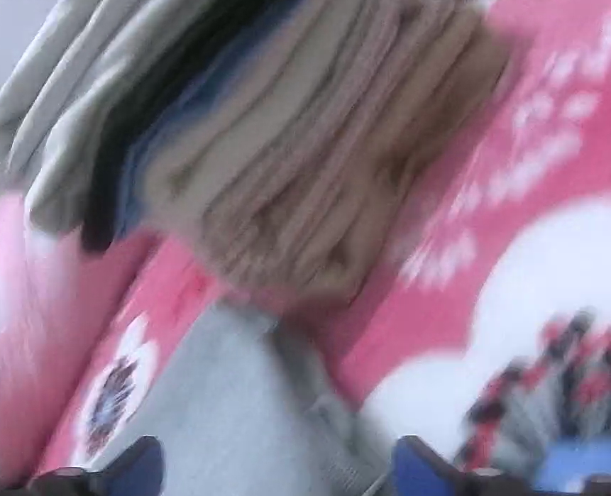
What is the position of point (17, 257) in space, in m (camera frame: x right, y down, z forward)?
(-0.435, 0.003, 0.725)

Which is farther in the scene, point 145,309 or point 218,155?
point 145,309

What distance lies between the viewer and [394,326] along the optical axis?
0.26 meters

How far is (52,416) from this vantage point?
747 mm

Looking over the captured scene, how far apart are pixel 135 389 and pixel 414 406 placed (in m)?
0.41

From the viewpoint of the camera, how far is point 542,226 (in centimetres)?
22.0

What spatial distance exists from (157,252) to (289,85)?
0.59 m

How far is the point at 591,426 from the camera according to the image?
5.91 inches

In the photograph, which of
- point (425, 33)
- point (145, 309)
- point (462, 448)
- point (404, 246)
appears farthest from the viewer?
point (145, 309)

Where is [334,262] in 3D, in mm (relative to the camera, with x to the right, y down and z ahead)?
(14, 7, 253)

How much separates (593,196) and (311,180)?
0.12 metres

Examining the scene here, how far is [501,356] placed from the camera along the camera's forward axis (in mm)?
199

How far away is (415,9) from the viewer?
0.23m

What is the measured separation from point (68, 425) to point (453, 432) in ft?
2.22

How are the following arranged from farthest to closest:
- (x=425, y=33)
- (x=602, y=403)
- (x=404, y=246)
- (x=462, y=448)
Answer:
(x=404, y=246), (x=425, y=33), (x=462, y=448), (x=602, y=403)

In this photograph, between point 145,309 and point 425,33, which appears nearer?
point 425,33

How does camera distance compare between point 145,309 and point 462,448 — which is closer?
point 462,448

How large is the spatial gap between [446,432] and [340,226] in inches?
4.03

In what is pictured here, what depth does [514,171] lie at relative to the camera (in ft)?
0.83

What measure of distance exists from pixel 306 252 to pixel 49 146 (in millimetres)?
122

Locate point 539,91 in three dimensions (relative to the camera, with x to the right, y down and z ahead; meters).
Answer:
(0.130, -0.091, 0.269)

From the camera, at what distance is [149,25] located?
193 mm

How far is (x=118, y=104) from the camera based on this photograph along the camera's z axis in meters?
0.20
